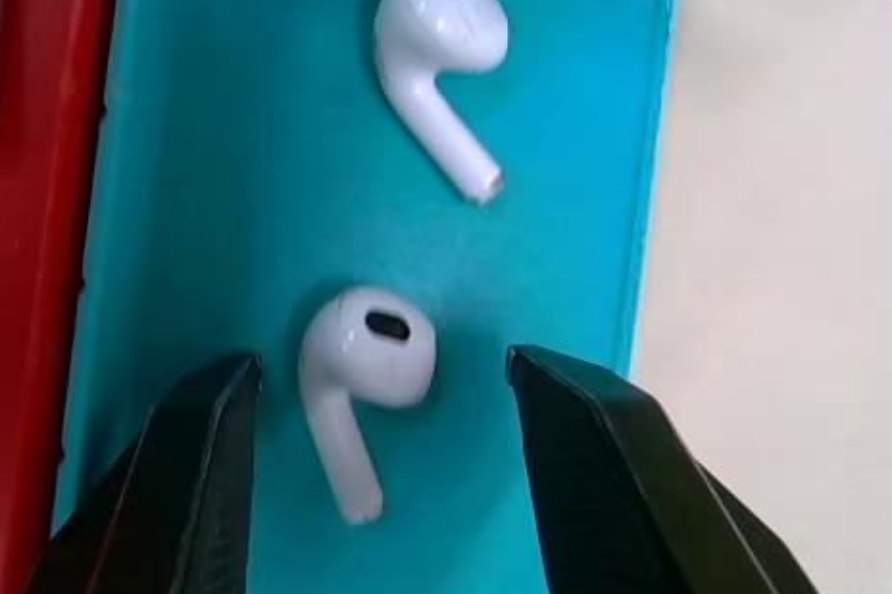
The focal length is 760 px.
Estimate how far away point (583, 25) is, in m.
0.12
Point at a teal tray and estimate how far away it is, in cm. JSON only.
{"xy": [262, 183], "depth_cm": 11.6}
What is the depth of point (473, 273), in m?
0.12
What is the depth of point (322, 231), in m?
0.12
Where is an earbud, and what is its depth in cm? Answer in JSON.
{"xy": [368, 345], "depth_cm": 10.7}
